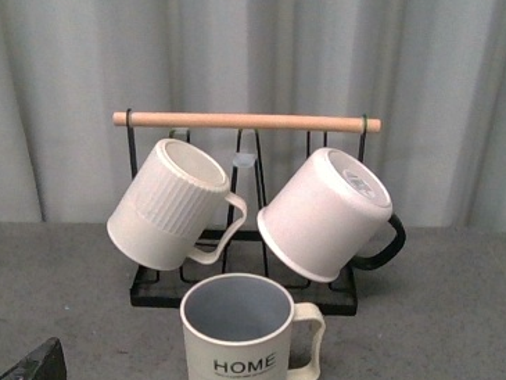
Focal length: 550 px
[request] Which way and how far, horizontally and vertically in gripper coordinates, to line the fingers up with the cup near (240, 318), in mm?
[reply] left by 6mm, down by 225mm
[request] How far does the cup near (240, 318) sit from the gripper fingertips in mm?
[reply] 363mm
